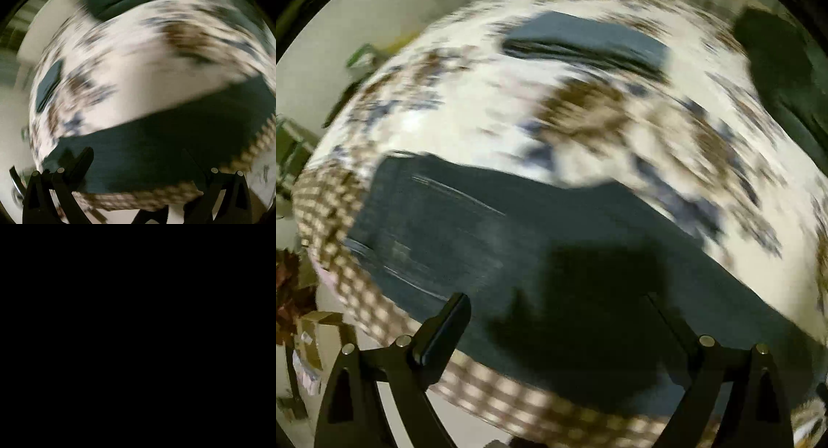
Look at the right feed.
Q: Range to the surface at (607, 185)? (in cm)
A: 24.3 cm
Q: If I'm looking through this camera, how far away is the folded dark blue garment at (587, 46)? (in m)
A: 0.305 m
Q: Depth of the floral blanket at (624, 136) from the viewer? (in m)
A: 0.285 m
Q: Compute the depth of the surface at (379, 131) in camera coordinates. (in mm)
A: 318 mm
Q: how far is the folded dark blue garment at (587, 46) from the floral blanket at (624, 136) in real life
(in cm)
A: 20.4 cm
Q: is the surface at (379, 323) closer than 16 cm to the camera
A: no
